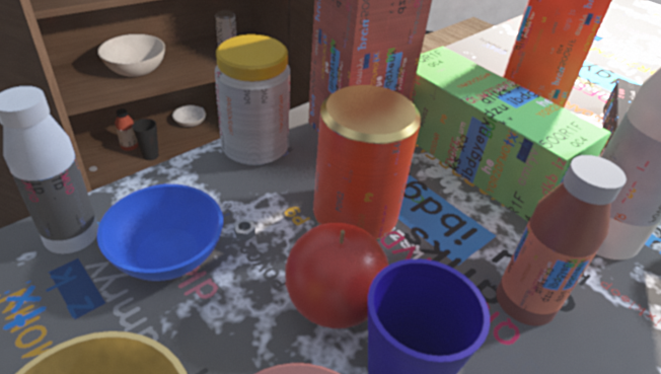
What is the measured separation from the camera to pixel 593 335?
36.8cm

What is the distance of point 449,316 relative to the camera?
309 mm

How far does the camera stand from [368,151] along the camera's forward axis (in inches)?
13.75

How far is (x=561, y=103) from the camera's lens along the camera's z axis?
1.638 ft

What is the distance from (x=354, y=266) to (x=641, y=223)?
240mm

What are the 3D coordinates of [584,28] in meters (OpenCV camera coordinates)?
(0.225, -0.140, 0.451)

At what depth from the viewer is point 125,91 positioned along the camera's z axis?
1275 millimetres

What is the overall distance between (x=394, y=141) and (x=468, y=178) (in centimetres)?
16.6

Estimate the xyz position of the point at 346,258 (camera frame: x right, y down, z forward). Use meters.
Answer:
(0.010, 0.046, 0.318)

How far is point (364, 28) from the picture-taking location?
1.343 ft

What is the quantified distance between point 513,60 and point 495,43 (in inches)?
9.97

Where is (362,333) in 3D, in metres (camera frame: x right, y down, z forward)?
(0.022, 0.103, 0.353)

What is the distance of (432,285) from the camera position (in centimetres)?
30.7

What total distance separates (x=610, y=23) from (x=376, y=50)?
56.5 centimetres

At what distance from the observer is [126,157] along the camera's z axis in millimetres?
1461

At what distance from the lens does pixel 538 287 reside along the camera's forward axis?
0.344 m

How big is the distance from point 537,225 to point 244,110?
9.86 inches
